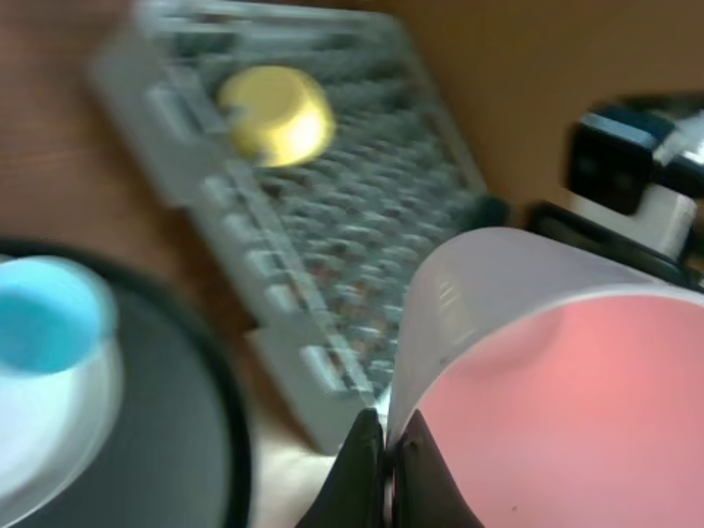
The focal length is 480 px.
Input: The point at <254, 295> or the point at <662, 71>, farther from camera?
Output: The point at <662, 71>
Input: Determine whether the point at <522, 415> is located at a distance greater than 100 millimetres from the camera. Yes or no?
Output: Yes
Input: Depth check: is the point at <577, 33> in front of the point at <562, 468> from the camera's point of view? Yes or no?
Output: No
Input: When you look at this photo, can you tell me which of the two, the point at <351, 197> or the point at <129, 131>, is positioned farther away from the camera that took it?
Output: The point at <351, 197>
Input: Tell me the distance between the point at <351, 197> and the point at <522, 415>. Report lengths in mm.
Output: ~571 millimetres
Input: Judging from the image, how far is the point at <577, 33> from the point at <562, 468> (mm)?
Output: ~780 millimetres
